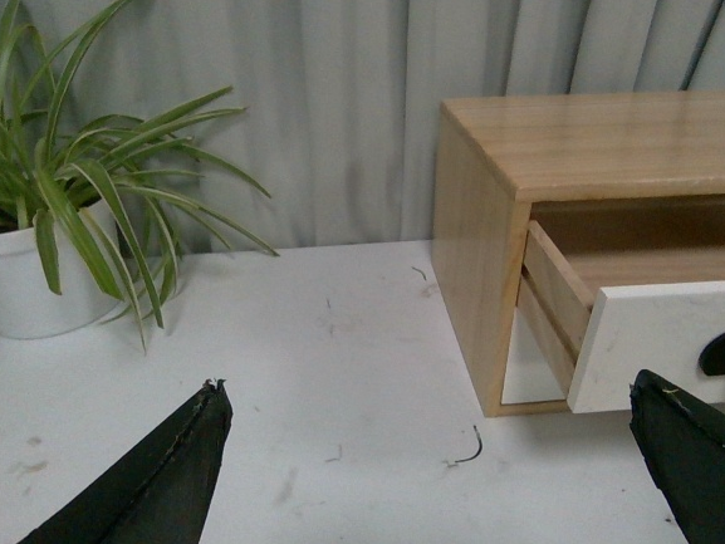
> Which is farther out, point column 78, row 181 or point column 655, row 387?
point column 78, row 181
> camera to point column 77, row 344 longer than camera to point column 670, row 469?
Yep
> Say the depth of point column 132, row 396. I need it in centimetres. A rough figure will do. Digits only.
44
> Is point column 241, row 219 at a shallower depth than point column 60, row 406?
Nope
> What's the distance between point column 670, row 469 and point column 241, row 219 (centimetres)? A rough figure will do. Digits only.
58
